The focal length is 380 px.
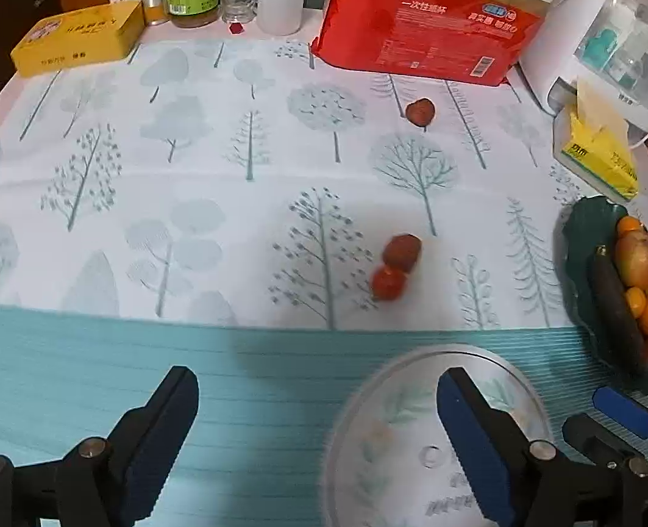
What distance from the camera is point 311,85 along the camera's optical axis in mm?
397

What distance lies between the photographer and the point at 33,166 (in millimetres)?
294

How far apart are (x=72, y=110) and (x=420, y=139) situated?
39.8 centimetres

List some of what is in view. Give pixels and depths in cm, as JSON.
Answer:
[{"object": "tablecloth", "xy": [206, 155], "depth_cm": 32.8}]

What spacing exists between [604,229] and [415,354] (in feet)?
1.028

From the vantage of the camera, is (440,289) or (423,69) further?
(423,69)

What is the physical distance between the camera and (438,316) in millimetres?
293

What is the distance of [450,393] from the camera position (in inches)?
4.08

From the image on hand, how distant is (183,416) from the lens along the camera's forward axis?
0.097 metres

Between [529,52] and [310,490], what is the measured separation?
641 mm

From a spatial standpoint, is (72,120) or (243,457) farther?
(72,120)

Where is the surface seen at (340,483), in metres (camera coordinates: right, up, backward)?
(0.012, -0.149, -0.224)

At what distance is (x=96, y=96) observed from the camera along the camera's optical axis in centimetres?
34.8

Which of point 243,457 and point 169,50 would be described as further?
point 169,50

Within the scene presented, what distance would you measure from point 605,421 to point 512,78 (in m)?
0.512

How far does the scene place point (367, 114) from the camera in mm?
388

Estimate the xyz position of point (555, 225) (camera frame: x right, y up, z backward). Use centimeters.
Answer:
(26.2, 4.4, -36.6)

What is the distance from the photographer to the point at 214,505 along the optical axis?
0.203 meters
